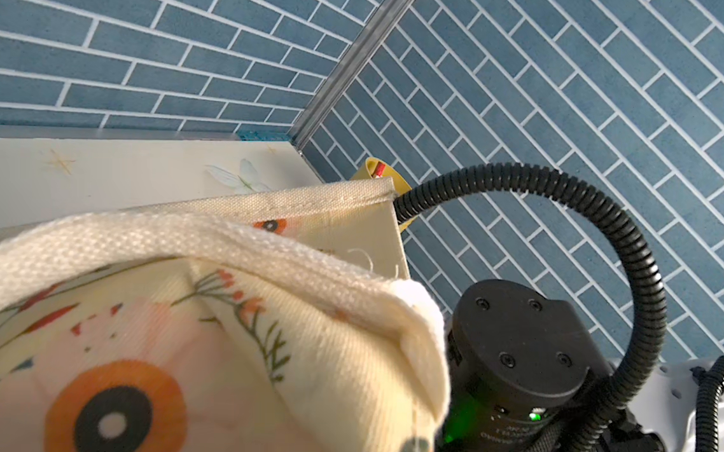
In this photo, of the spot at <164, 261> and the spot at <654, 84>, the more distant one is the spot at <654, 84>.
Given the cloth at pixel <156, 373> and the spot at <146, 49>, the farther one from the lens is the spot at <146, 49>.
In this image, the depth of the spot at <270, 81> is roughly 732 mm.
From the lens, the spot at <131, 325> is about 99 mm away.
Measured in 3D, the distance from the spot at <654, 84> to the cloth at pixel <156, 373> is 786 mm.
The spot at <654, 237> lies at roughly 681 mm from the camera.
